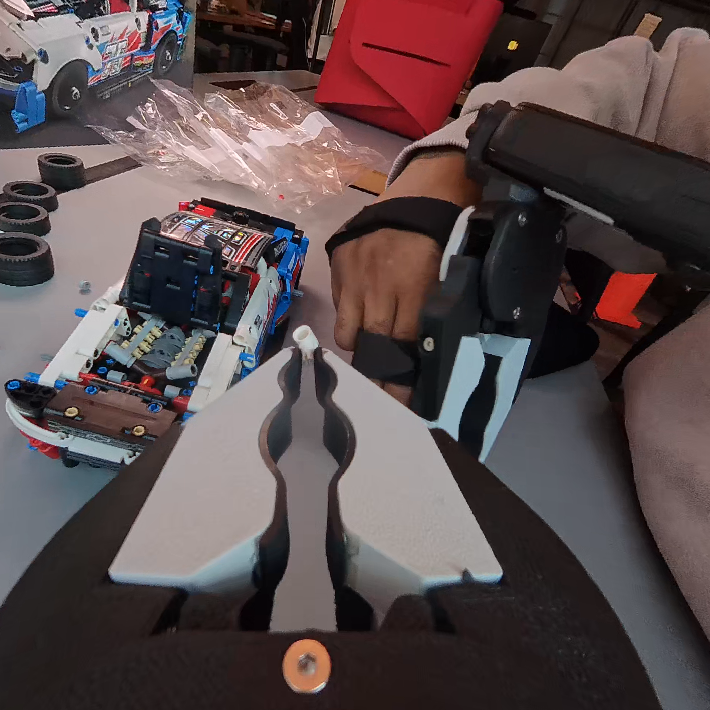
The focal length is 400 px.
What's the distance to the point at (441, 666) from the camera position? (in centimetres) About 4.9 centimetres from the camera.
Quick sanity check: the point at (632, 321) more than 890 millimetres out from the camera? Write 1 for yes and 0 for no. 1
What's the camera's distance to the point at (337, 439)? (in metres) 0.102 metres from the camera.
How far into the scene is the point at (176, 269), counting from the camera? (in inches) The point at (176, 269) sits about 8.6 inches away.
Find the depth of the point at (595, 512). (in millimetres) The point at (595, 512) sits about 279 millimetres away.
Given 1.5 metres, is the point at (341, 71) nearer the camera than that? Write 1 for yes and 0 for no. 1
